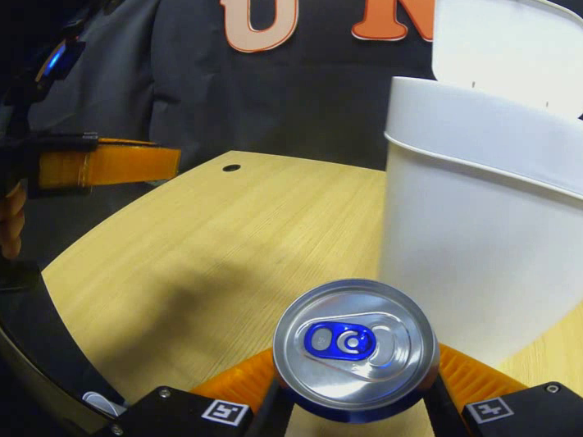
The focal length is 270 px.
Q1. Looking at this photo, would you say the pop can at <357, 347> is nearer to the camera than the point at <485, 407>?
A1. No

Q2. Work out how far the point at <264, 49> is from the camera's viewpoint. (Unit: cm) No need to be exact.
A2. Approximately 54cm.

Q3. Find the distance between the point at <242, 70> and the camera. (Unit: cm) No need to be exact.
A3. Its depth is about 62cm.

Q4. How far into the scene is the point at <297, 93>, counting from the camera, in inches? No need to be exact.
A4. The point at <297, 93> sits about 23in away.

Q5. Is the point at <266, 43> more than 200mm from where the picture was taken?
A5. Yes

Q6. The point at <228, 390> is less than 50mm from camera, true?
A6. No

